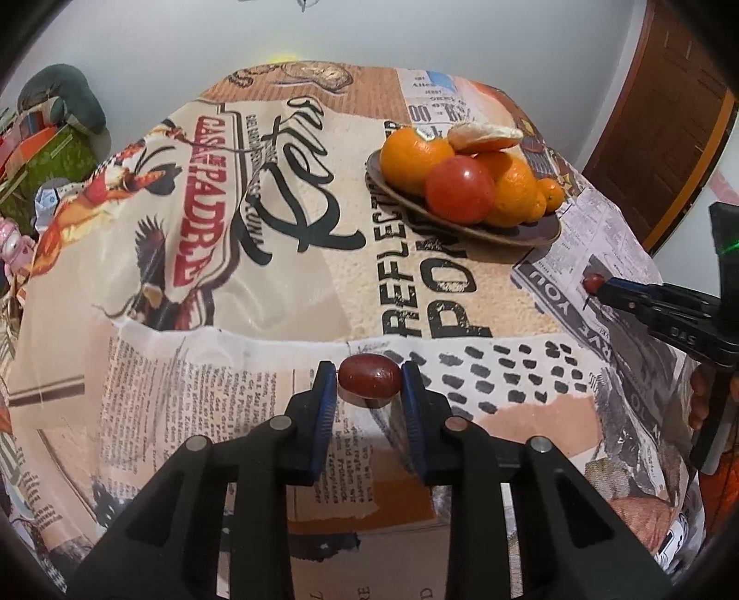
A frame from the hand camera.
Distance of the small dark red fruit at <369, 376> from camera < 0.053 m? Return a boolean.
false
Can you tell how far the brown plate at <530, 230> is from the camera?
0.221 m
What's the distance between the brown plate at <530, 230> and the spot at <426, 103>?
0.312 m
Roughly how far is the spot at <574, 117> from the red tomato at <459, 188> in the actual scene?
2.065 m
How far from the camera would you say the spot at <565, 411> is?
0.131 m
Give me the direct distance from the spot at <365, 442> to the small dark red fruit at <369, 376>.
0.036 m
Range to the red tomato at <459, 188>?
0.160 m
